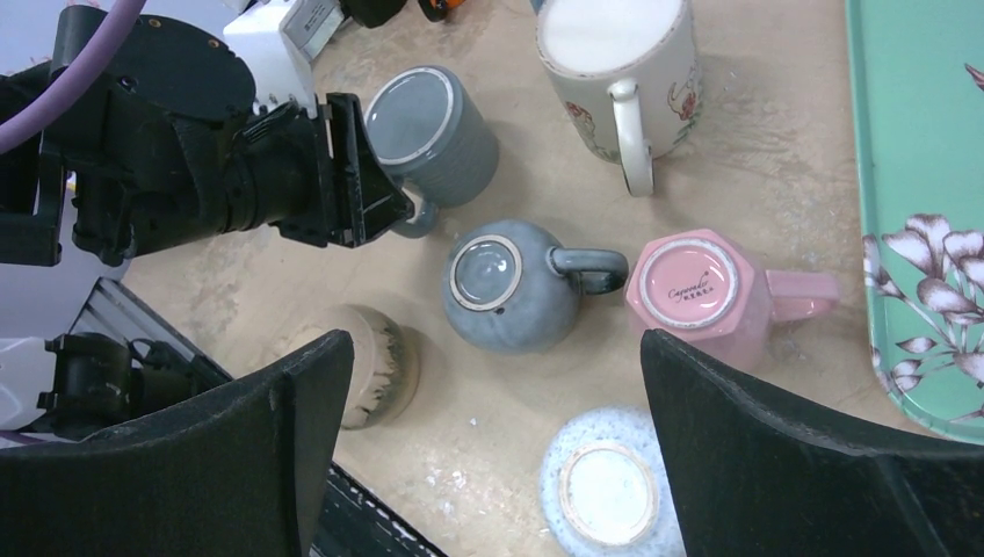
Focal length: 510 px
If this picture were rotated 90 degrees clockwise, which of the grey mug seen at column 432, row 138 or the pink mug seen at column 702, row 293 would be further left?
the pink mug
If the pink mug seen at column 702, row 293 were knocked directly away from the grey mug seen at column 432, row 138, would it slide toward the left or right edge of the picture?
right
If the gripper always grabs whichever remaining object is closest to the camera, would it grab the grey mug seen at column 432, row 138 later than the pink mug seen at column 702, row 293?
yes
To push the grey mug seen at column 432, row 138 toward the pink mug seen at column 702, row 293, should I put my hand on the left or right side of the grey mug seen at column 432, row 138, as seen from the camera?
left
